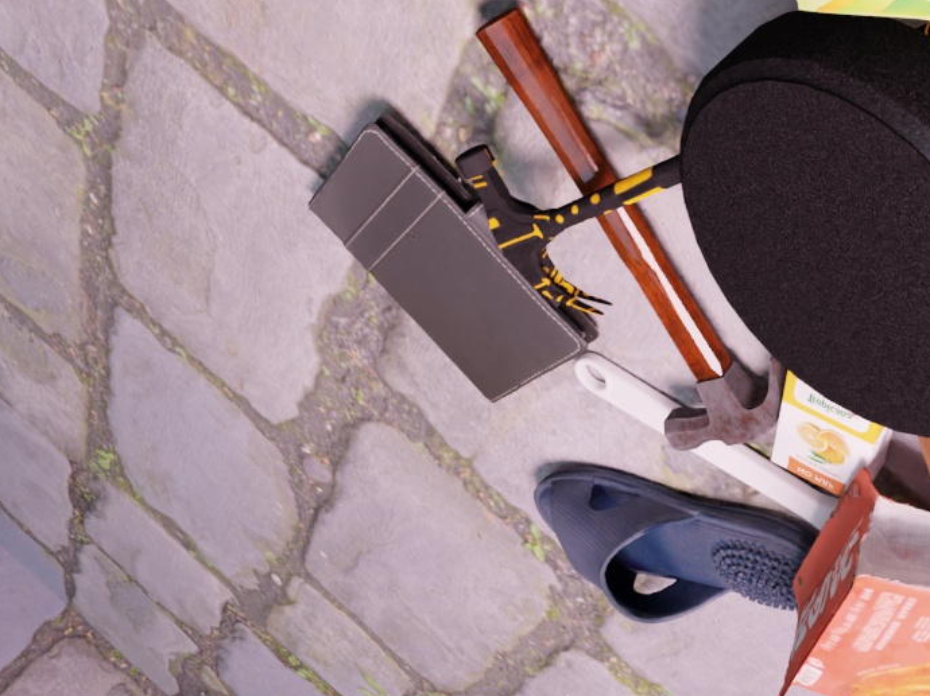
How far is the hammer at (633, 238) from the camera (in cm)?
73.6
